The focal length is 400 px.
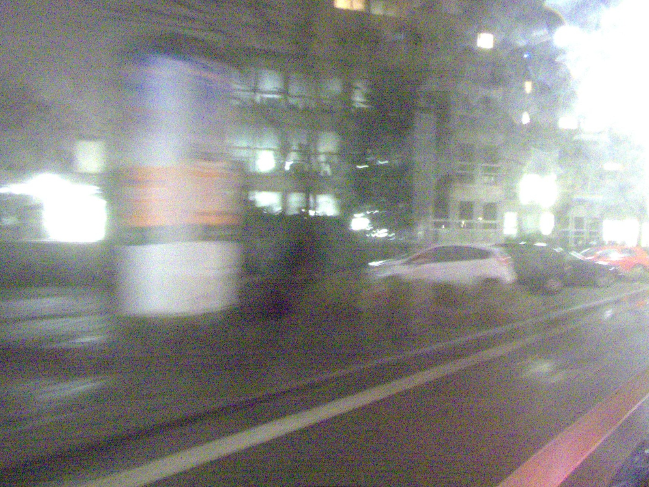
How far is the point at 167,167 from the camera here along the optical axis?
573 cm

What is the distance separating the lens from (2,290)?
956 centimetres

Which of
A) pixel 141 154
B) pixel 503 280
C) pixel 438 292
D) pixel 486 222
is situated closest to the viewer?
pixel 141 154

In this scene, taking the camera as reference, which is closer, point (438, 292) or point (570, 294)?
point (438, 292)

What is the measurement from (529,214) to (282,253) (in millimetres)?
31993

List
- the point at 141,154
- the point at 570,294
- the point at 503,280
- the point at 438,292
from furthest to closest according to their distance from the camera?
the point at 570,294
the point at 503,280
the point at 438,292
the point at 141,154

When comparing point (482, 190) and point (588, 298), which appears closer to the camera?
point (588, 298)

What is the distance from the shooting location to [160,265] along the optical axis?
5.75m

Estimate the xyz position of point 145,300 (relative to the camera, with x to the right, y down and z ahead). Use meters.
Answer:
(-2.55, 0.78, 5.84)

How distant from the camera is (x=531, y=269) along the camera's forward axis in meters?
12.1

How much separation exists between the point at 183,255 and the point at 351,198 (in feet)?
33.4

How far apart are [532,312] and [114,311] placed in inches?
320

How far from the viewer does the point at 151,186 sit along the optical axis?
5773mm

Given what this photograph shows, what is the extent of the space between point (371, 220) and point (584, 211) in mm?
33670

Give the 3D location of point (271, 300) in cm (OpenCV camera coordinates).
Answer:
(-104, 108, 791)

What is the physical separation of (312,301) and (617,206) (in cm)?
4952

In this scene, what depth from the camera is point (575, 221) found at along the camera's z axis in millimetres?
38534

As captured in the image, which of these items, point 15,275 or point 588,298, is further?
point 15,275

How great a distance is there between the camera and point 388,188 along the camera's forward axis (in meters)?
14.5

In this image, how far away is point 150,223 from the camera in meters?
5.78

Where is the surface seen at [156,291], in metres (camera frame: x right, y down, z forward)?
(-2.37, 0.66, 5.76)

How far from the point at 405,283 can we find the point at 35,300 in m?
7.74

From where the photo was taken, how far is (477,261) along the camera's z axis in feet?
33.0
